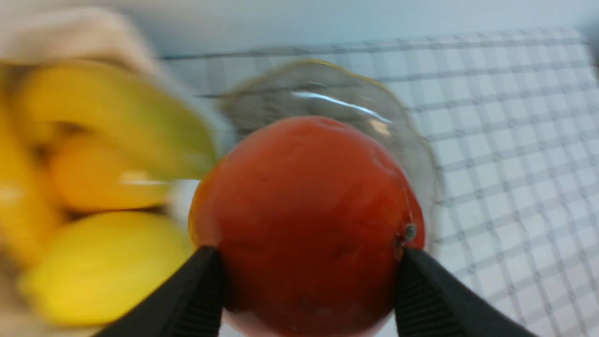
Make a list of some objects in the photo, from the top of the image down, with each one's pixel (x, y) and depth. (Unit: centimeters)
1. clear glass bowl: [307, 87]; 41.3 cm
2. yellow banana: [151, 127]; 24.6 cm
3. yellow lemon: [89, 174]; 24.1 cm
4. orange fruit: [305, 216]; 10.5 cm
5. yellow banana: [29, 219]; 25.7 cm
6. yellow lemon: [99, 267]; 23.2 cm

